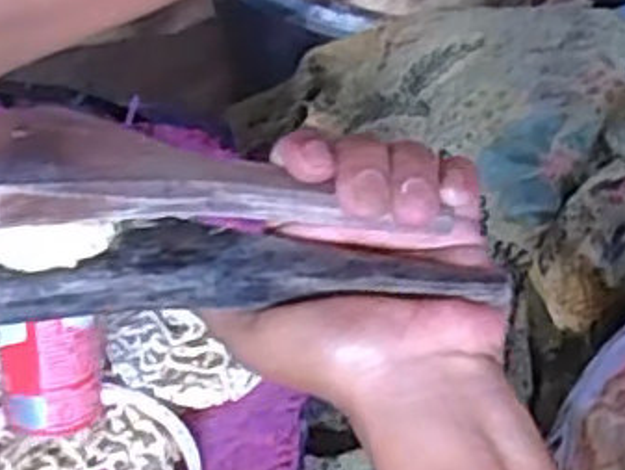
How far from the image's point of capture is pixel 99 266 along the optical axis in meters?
0.358

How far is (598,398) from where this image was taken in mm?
431

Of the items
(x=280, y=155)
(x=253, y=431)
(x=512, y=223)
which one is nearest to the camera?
(x=280, y=155)

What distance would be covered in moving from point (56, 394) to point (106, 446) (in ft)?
0.133

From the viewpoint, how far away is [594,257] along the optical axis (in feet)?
1.699

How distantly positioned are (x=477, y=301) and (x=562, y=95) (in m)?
0.238

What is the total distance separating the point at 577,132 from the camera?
546 mm

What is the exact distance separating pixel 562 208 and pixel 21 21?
284 mm

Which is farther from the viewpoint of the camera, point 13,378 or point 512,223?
point 512,223

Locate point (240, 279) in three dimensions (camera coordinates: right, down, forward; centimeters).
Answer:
(-2.3, 1.4, 35.5)

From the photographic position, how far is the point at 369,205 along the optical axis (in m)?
0.350

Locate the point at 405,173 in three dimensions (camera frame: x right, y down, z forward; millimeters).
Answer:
(30, -20, 354)

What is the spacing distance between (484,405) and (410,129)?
0.823 ft

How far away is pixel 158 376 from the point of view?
439 mm

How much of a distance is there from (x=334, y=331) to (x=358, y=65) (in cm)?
32.8

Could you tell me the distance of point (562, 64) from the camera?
0.578m

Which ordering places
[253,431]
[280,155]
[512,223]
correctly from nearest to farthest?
1. [280,155]
2. [253,431]
3. [512,223]

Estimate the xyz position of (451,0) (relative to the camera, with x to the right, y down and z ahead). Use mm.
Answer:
(108, -180, 831)

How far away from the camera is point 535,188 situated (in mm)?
533

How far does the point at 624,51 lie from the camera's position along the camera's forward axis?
0.588 m

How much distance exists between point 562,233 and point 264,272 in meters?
0.218

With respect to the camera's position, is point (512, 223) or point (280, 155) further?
point (512, 223)
